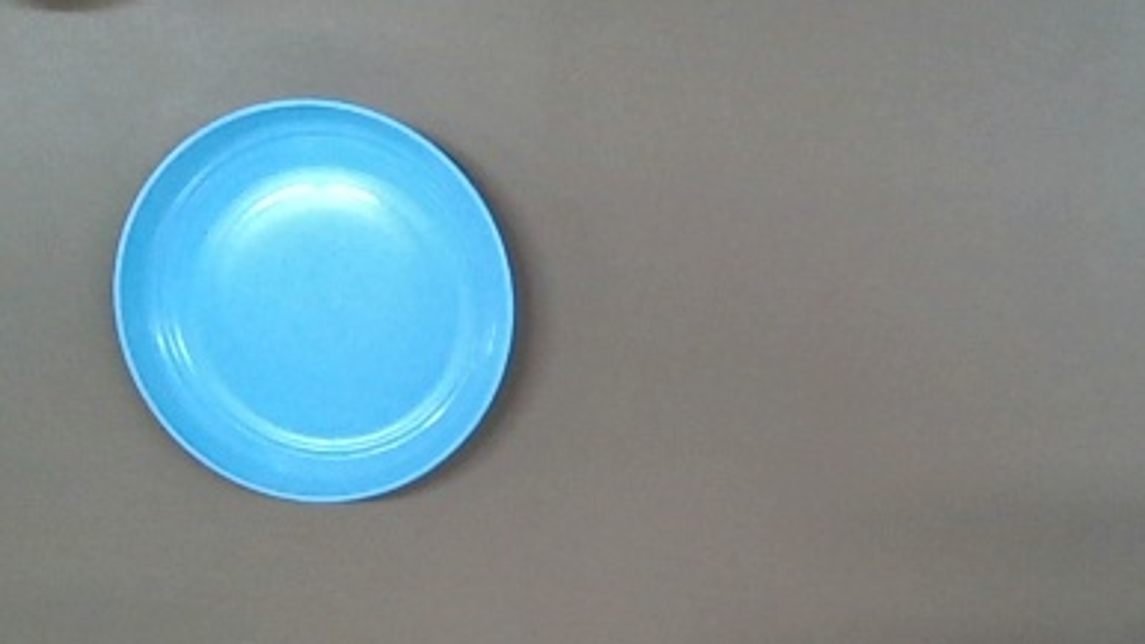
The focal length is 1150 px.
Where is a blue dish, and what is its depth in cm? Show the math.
Position in the image: (309, 259)
Edge pixels: (312, 102), (312, 500)
Size in the image = 500 − 102 = 398 px
True size ≈ 19.8 cm
Depth = focal length × true size ÷ size in the image = 1150 × 19.8 ÷ 398 = 57.2 cm
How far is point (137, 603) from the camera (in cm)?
62.1
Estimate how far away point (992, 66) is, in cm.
56.1
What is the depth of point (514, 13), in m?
0.561
